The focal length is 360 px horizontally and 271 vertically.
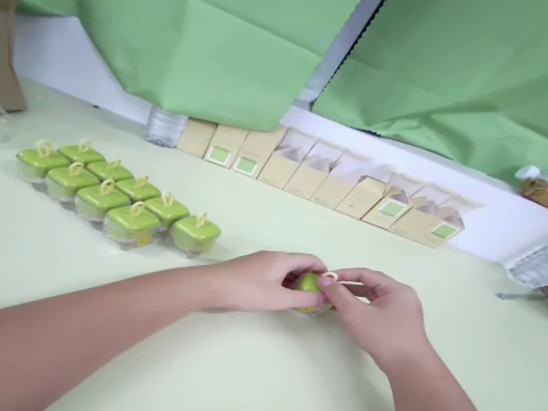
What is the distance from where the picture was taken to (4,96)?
0.504 m

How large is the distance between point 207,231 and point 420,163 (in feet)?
1.511

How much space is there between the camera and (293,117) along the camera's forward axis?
0.642 metres

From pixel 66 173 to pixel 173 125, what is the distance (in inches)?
10.90

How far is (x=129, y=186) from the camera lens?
1.323 ft

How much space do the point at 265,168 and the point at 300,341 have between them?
1.364ft

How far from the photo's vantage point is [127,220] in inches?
13.44

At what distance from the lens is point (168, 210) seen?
0.385 metres

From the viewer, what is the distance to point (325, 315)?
1.221ft

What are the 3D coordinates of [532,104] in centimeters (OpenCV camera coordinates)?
(41.3, -20.5, 71.0)

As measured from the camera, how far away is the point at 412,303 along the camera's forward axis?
311 mm

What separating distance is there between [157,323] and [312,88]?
23.77 inches

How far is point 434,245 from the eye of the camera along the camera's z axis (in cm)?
68.9

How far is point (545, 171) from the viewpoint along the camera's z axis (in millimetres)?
762

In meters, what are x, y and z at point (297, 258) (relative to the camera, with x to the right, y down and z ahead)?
(0.022, 0.067, 0.344)

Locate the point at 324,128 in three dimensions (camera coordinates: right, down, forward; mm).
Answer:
(77, -158, 651)
